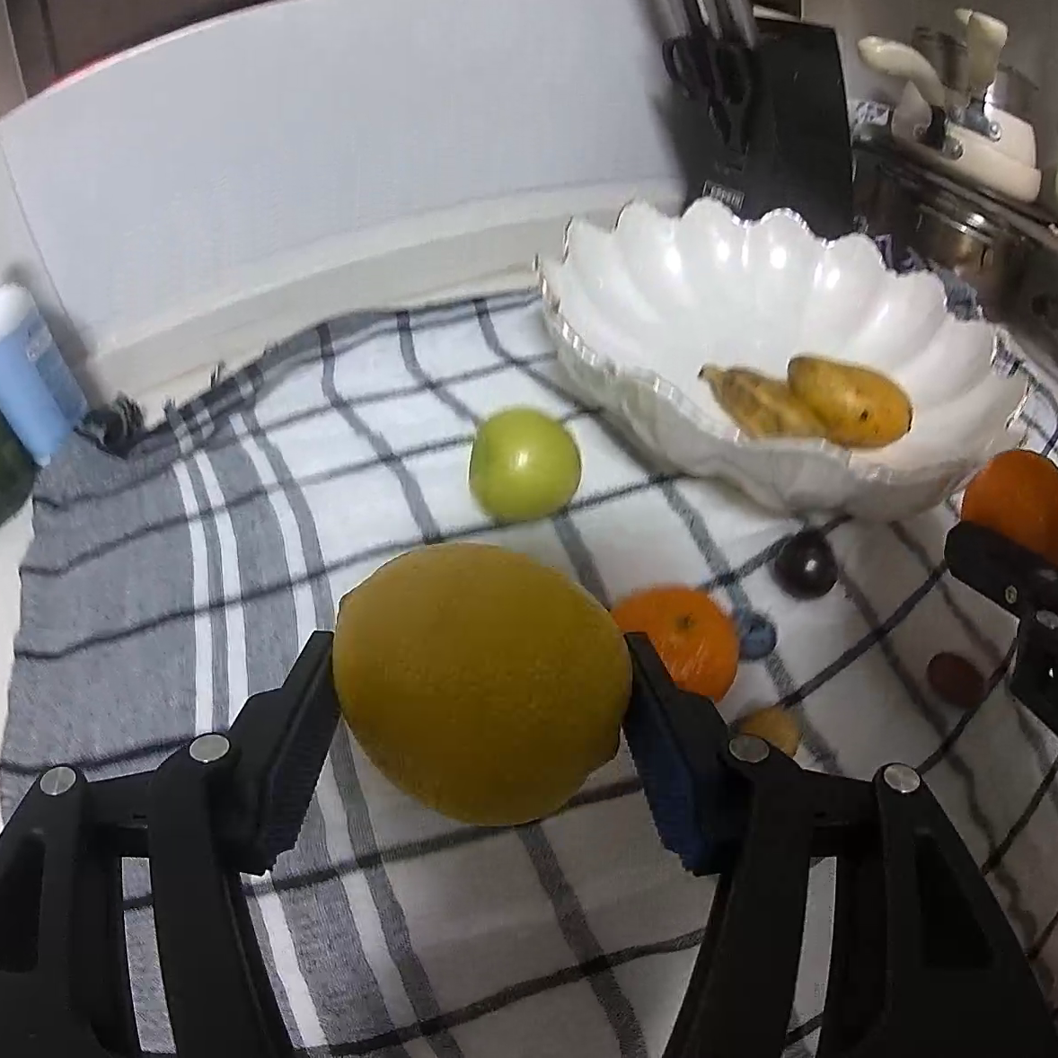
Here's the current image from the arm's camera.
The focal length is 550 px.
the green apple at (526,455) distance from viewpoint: 22 cm
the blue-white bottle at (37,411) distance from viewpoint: 28 cm
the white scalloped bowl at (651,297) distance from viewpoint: 34 cm
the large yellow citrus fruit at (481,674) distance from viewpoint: 8 cm
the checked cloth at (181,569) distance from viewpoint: 24 cm
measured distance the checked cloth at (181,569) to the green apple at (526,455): 17 cm
